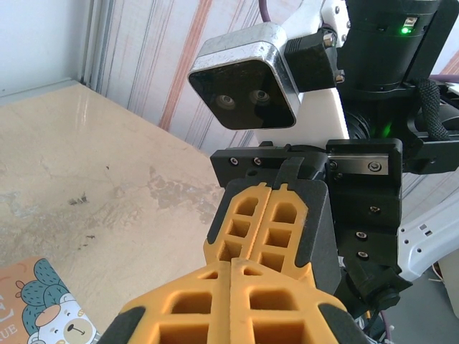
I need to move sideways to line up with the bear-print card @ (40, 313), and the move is 173 mm left.
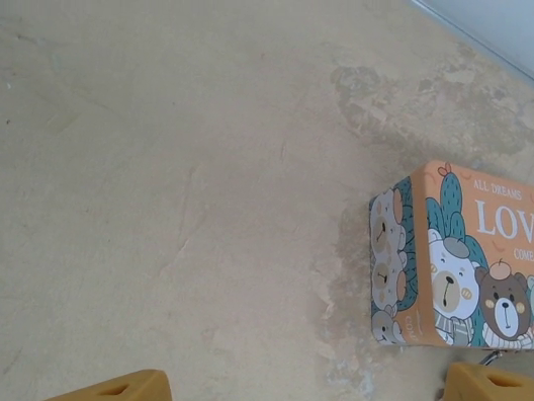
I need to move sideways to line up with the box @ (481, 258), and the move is 124 mm right.
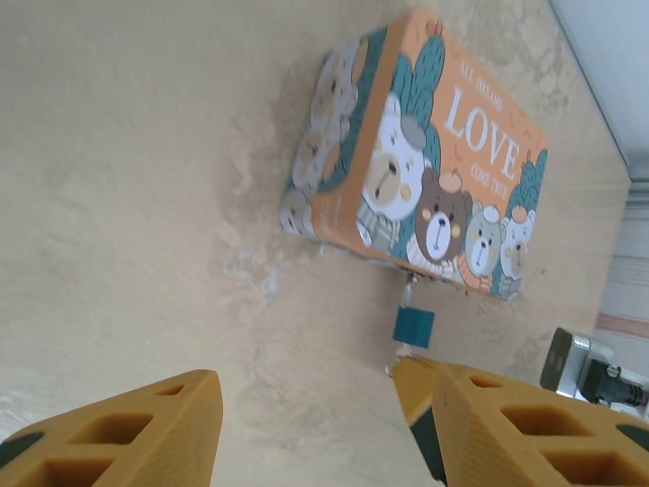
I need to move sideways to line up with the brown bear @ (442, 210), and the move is 68 mm right.
